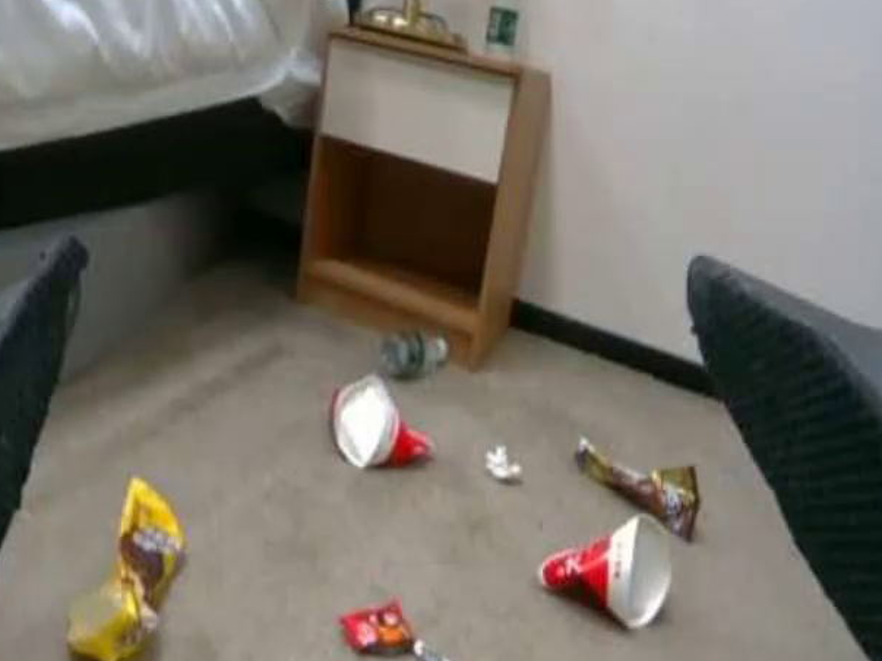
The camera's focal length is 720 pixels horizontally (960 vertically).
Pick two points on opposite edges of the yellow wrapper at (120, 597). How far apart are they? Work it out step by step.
Real size ~ 15.8 cm
Edges: (92, 657), (167, 503)
Size in pixels = sqrt((167 - 92)**2 + (657 - 503)**2) = 171 px
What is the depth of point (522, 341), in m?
1.500
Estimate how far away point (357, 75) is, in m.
1.308
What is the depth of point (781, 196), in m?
1.308
